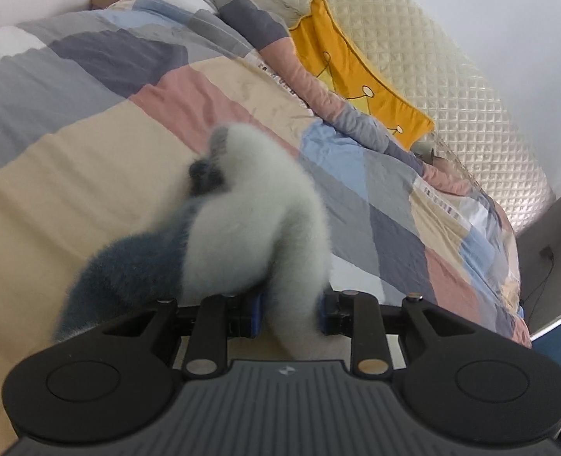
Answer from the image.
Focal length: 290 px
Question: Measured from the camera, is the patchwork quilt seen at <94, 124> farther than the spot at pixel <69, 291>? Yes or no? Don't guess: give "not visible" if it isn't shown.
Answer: Yes.

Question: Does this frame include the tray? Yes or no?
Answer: No.

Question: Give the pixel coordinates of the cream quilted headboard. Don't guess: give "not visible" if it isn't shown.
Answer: <444, 65>

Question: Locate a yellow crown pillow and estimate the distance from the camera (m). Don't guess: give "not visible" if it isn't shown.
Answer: <350, 76>, 0.85 m

